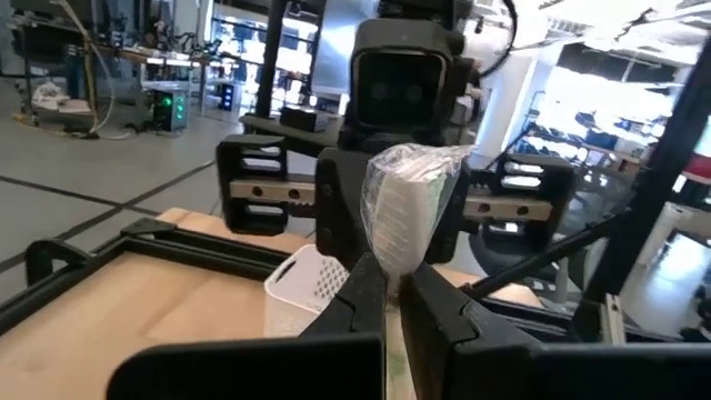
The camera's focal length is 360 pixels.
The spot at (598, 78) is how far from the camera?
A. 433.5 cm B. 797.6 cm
A

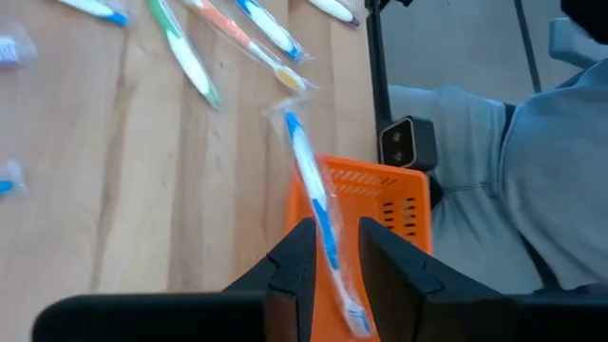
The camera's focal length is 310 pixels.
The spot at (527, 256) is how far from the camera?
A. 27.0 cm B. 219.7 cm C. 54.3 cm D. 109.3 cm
C

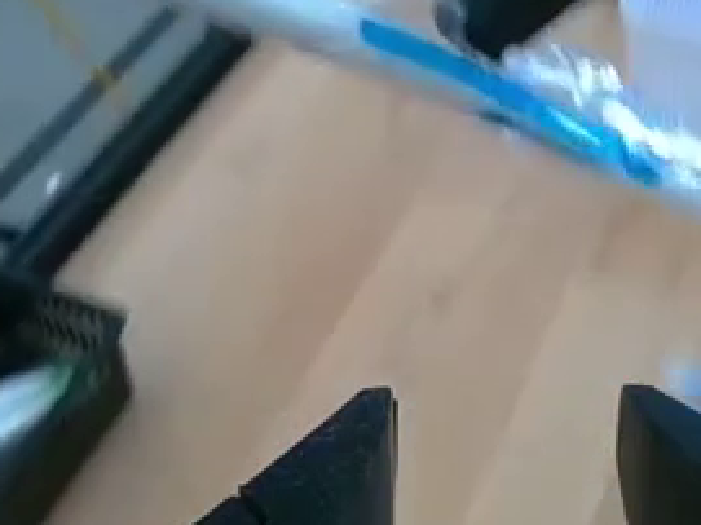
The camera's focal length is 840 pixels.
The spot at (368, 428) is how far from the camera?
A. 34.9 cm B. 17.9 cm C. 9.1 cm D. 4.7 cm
C

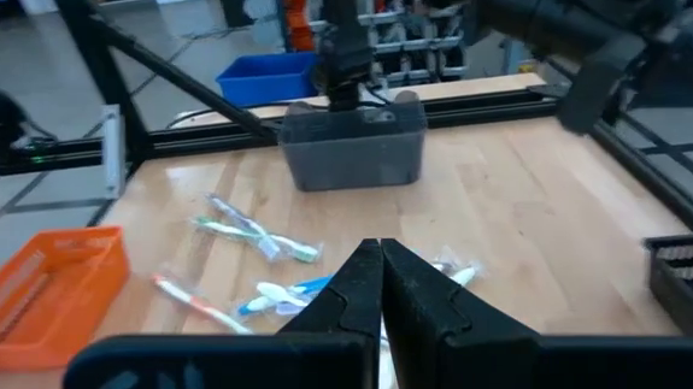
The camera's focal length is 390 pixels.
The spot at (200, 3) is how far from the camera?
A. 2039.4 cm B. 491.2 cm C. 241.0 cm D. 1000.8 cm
B

